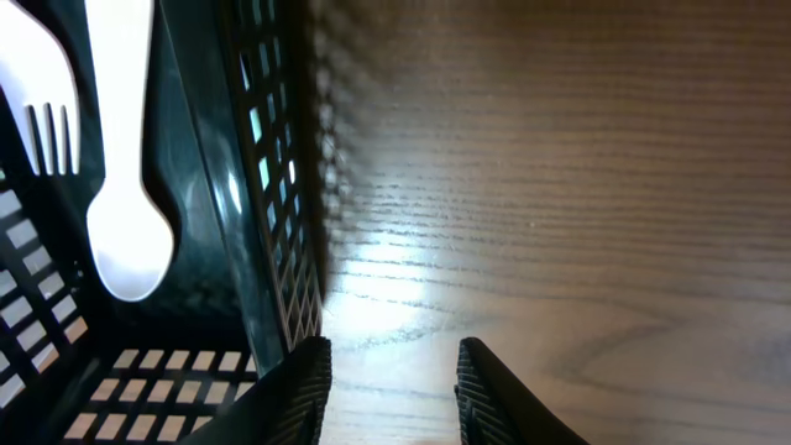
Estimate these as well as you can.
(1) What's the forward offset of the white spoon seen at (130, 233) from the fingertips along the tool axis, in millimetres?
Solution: around 76mm
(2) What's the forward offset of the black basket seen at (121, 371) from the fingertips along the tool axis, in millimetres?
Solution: around 63mm
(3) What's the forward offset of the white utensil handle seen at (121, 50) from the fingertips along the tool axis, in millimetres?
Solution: around 69mm
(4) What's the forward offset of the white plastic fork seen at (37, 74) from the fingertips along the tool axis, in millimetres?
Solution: around 70mm
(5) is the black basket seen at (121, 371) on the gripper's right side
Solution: no
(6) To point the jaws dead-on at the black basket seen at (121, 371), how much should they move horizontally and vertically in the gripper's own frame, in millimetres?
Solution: 123mm left, 66mm down
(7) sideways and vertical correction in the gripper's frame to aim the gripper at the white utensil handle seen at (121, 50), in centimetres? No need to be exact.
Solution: 9cm left, 7cm up
